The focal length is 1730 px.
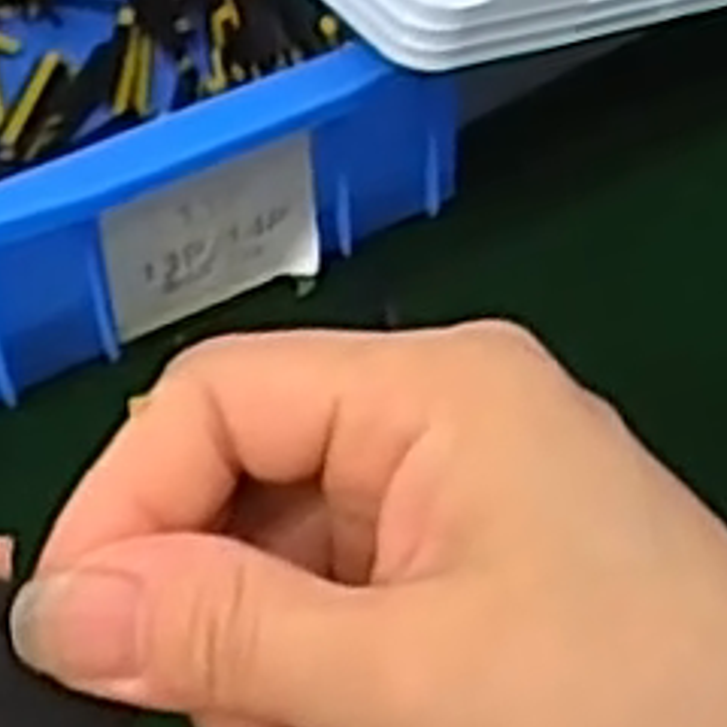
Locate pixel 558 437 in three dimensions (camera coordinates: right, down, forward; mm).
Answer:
(26, 10, 230)

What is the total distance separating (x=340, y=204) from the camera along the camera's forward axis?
388 mm

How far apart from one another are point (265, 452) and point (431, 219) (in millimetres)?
171

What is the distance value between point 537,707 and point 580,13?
0.586 ft

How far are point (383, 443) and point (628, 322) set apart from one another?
0.175 m

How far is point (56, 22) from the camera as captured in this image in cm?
45.0

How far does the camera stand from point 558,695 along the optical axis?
0.217 meters

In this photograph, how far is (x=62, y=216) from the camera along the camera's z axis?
0.345 meters

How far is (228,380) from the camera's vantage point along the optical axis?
24.6 centimetres

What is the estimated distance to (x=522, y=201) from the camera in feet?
1.350

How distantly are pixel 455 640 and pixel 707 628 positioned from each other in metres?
0.033

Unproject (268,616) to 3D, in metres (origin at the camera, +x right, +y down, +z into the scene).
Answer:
(-0.012, 0.032, 0.229)

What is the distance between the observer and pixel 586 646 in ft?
0.715

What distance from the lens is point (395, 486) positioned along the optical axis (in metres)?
0.235

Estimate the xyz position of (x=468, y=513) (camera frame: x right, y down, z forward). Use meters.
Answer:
(0.014, 0.019, 0.227)

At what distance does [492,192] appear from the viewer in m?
0.412
